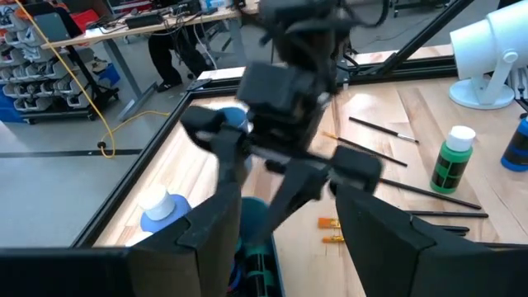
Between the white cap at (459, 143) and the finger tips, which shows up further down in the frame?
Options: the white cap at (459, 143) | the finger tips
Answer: the finger tips
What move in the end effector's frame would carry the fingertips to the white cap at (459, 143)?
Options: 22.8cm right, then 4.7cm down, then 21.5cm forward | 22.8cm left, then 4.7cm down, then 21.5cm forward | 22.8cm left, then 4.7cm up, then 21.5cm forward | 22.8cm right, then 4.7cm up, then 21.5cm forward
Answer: 22.8cm right, then 4.7cm down, then 21.5cm forward
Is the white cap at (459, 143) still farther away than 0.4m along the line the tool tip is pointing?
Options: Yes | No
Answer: No
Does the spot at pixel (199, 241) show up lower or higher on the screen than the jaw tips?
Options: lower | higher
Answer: lower
